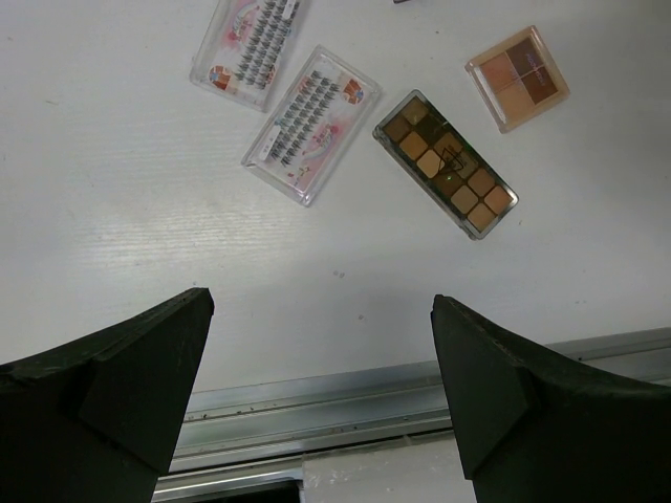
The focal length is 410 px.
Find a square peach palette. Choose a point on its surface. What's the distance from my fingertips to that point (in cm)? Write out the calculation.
Where the fingertips would meet: at (318, 301), depth ≈ 14.9 cm
Square peach palette: at (520, 83), depth ≈ 35.4 cm
Ahead = object depth − fingertip depth = 35.4 − 14.9 = 20.5 cm
Right of the fingertips ≈ 16.7 cm
Down from the fingertips ≈ -16.6 cm
Distance = √(ahead² + right² + down²) = √(20.5² + 16.7² + (-16.6)²) = 31.2 cm
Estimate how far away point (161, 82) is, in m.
0.33
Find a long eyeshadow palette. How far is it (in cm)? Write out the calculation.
Position in the image: (415, 133)
Opposite edges: (393, 110), (498, 222)
Size in the image = √((498 − 393)² + (222 − 110)²) = 154 px
Physical size ≈ 13.0 cm
Depth = focal length × physical size ÷ size in the image = 410 × 13.0 ÷ 154 = 34.6 cm
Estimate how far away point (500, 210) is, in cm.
35.2
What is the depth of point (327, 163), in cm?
34.1
